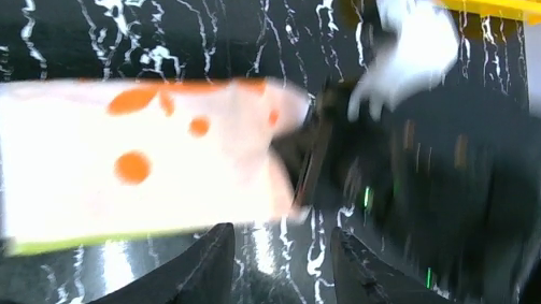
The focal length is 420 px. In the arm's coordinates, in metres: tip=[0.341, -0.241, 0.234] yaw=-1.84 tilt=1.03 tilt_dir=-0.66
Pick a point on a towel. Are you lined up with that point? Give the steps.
Towel: pixel (108, 160)
Spot straight below the gripper: (140, 215)
Gap right in the picture ≈ -0.026 m
Gap up in the picture ≈ 0.041 m
Picture right, in the arm's axes = (cos(yaw), sin(yaw)) = (cos(-1.84), sin(-1.84)) = (-0.266, -0.964)
Picture up, in the arm's axes = (-sin(yaw), cos(yaw)) = (0.964, -0.266)
Move = gap right * picture right + gap up * picture up = -0.026 * (-0.266, -0.964) + 0.041 * (0.964, -0.266) = (0.046, 0.014) m
Goal = tip + move = (0.341, -0.241) + (0.046, 0.014) = (0.387, -0.227) m
Length of the move = sqrt(0.046^2 + 0.014^2) = 0.048 m
Lined up (within 0.02 m)? 0.048 >= 0.02, so no
